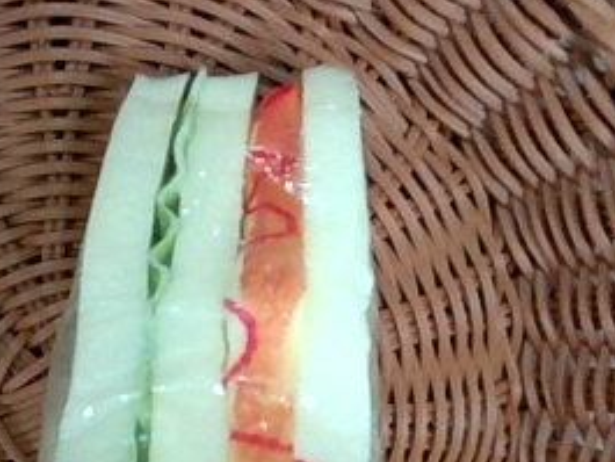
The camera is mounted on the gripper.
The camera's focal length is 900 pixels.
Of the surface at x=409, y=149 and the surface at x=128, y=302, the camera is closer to the surface at x=128, y=302.
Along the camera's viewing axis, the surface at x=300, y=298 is 152 mm out.
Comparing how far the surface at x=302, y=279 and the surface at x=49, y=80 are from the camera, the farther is the surface at x=49, y=80.
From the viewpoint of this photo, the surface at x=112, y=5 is 202 mm away.
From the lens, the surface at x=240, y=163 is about 171 mm away.
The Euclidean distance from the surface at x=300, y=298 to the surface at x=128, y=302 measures 29 mm.
